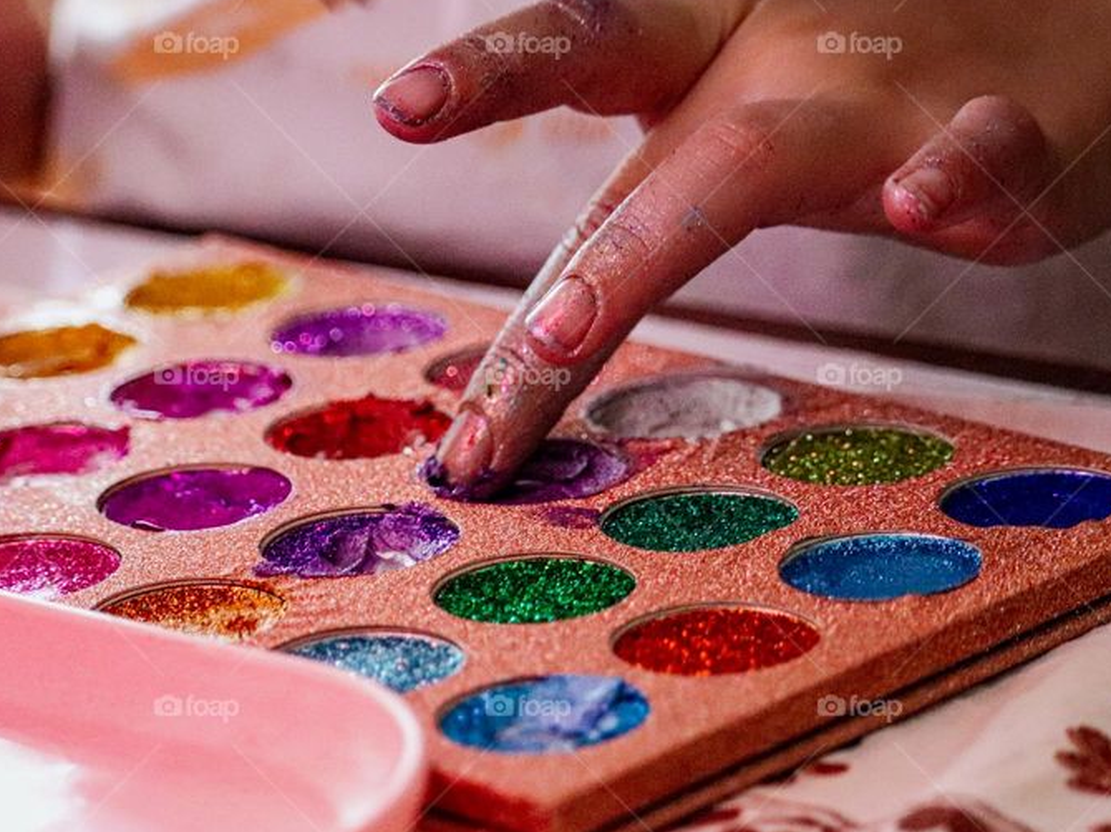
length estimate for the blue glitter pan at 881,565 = 2.5 cm.
